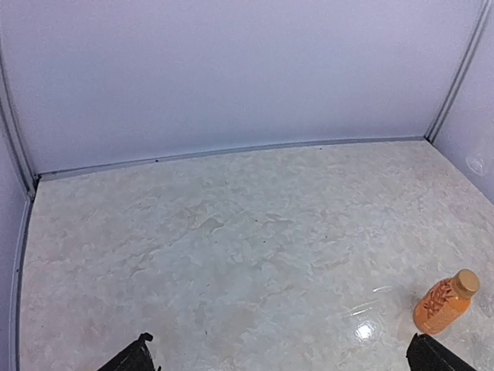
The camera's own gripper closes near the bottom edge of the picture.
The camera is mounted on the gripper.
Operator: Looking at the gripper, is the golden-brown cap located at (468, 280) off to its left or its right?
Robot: right
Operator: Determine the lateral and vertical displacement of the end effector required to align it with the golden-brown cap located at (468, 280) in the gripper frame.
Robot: 10.4 inches to the right and 6.2 inches down
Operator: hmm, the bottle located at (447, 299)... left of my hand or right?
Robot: right
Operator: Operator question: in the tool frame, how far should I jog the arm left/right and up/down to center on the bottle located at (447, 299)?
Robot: 9.4 inches to the right and 7.5 inches down
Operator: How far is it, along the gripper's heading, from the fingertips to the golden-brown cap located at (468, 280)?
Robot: 8.3 inches
